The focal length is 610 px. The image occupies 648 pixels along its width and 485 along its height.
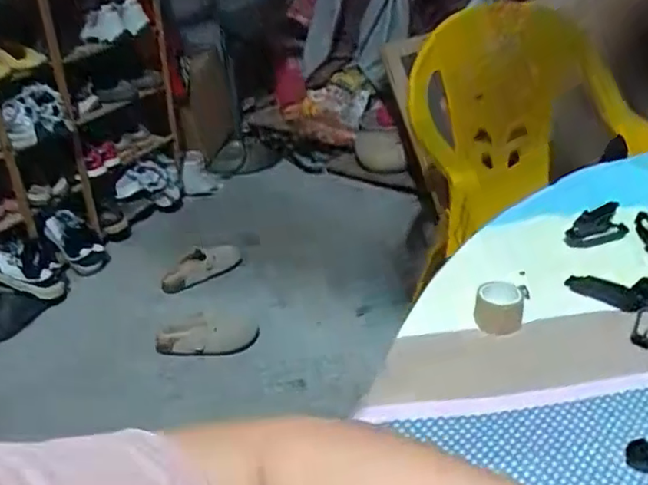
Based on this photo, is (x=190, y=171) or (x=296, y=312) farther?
(x=190, y=171)

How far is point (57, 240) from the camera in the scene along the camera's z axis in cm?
203.9

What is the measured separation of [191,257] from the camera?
2.05 meters

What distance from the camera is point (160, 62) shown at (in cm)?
246.0

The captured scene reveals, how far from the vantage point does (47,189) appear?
2019 mm

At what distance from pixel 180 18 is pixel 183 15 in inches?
2.72

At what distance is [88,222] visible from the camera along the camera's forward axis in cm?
212.5

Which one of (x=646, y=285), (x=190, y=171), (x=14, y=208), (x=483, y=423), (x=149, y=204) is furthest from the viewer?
(x=190, y=171)

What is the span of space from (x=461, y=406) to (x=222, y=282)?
5.512 ft

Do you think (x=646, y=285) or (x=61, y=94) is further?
(x=61, y=94)

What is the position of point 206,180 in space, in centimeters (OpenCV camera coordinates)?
(-52.7, -27.6, 274.1)

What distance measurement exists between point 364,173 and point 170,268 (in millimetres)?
1116

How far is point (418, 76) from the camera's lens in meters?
1.67

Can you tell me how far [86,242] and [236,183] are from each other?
842mm

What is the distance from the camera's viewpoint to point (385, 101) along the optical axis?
2683mm

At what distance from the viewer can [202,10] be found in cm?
262.5

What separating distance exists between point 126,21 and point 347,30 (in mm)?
947

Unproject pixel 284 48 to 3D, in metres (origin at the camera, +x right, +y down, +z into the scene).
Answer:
(-0.173, -0.846, 2.676)

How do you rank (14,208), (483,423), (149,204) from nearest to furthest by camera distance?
1. (483,423)
2. (14,208)
3. (149,204)

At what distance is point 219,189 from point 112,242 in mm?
624

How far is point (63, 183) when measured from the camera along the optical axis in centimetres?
208.3

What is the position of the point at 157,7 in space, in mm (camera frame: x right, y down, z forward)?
(-702, -993, 2588)

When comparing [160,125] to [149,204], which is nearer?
[149,204]
